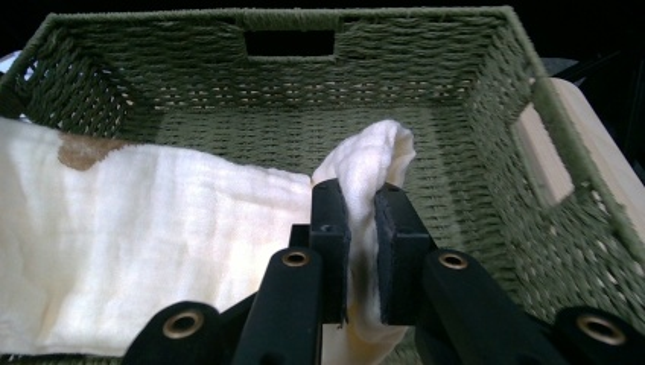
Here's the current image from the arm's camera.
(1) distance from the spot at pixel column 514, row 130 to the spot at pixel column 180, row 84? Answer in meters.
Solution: Looks like 0.312 m.
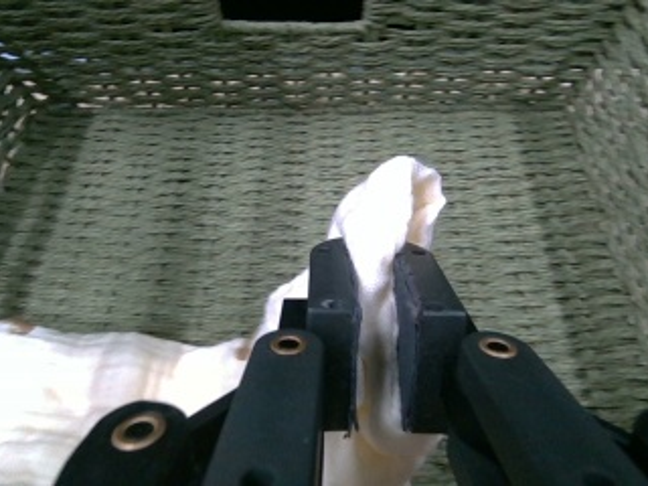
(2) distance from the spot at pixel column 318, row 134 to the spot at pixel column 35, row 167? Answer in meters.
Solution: Looks like 0.187 m.
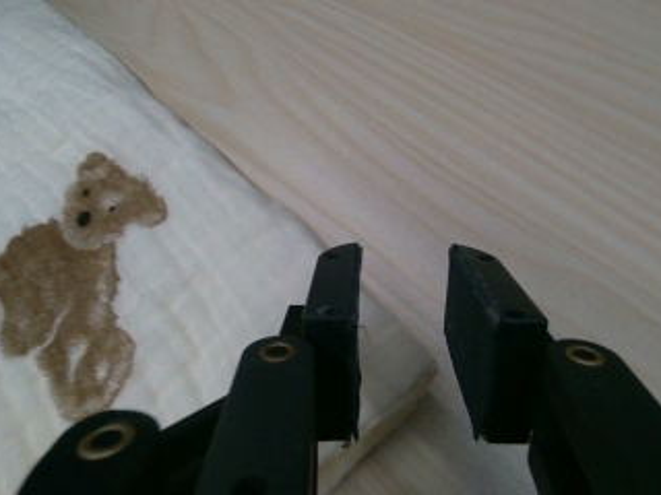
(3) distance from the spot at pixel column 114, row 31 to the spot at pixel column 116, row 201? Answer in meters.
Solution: Looks like 0.101 m.
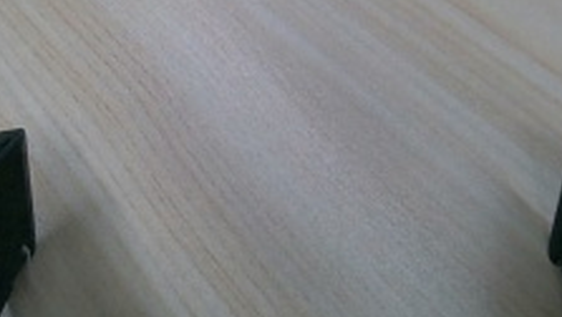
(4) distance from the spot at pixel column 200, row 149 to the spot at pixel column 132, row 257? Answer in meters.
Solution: Looks like 0.024 m.
